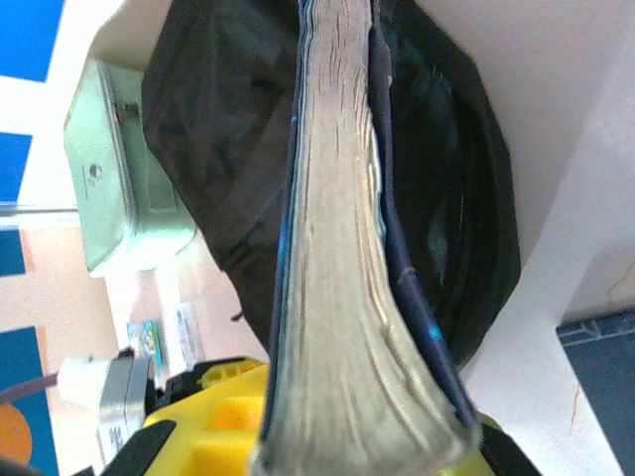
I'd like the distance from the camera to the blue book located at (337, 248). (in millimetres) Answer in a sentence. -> The camera is separated from the blue book located at (337, 248) by 62 mm.
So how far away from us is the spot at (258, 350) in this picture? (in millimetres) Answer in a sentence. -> Along the camera's viewing axis, the spot at (258, 350) is 438 mm out.
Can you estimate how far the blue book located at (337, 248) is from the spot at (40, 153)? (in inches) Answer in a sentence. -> The distance of the spot at (40, 153) from the blue book located at (337, 248) is about 31.1 in.
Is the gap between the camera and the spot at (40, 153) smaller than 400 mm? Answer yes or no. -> No
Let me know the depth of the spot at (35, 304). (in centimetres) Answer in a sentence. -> The z-distance from the camera to the spot at (35, 304) is 76.6 cm.
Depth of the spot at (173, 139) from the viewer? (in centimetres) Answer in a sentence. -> Seen from the camera, the spot at (173, 139) lies at a depth of 40.6 cm.
